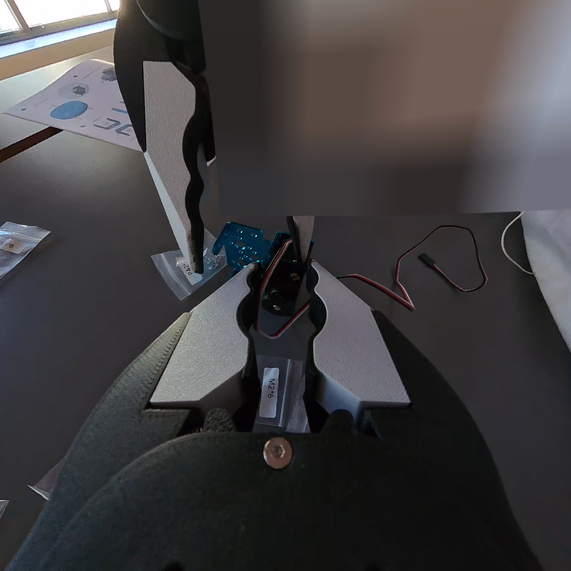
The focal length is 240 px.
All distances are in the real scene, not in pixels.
**how far apart the spot at pixel (394, 222) and the spot at pixel (147, 192)
Roughly is fine.**
26 centimeters

**How far into the scene is the spot at pixel (280, 245), counting from the camera? Roughly is fine.**
16 centimeters

**Verify: the spot at pixel (394, 222) has smaller depth from the camera than the spot at pixel (70, 27). Write 1 for yes and 0 for no.**
1

**Tell me how far into the scene the spot at pixel (127, 163) sits, measured from the camera. Roughly is fine.**
27 centimeters

